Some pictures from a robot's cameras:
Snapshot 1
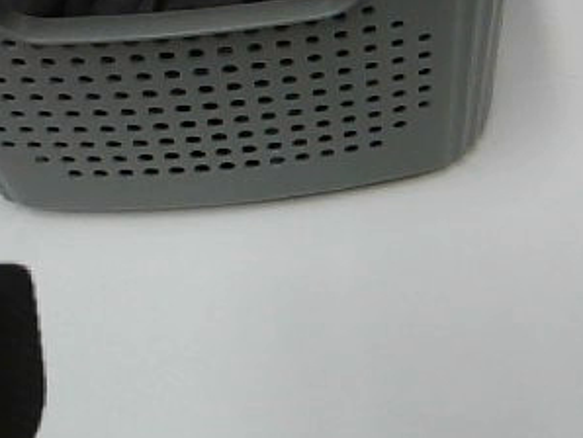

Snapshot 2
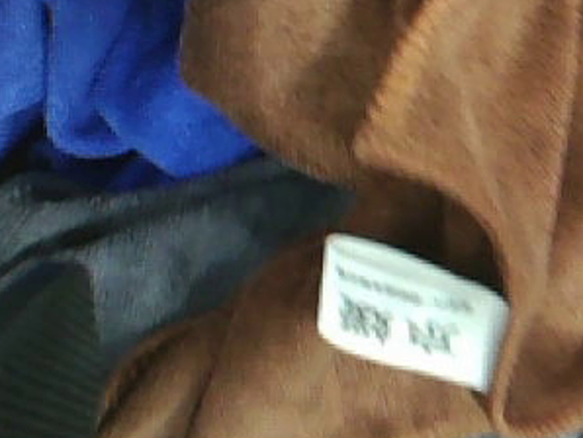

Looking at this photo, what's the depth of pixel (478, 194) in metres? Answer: 0.149 m.
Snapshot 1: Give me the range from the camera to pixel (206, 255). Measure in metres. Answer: 0.426 m.
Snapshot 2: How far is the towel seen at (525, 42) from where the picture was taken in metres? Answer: 0.193 m.
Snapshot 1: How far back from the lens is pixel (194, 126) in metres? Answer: 0.374 m.
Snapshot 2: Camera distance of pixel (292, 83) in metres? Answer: 0.194 m.
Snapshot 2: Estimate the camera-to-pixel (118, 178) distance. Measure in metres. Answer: 0.231 m.
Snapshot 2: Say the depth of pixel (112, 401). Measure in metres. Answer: 0.208 m.
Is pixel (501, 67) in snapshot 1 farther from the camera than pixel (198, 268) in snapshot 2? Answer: Yes.
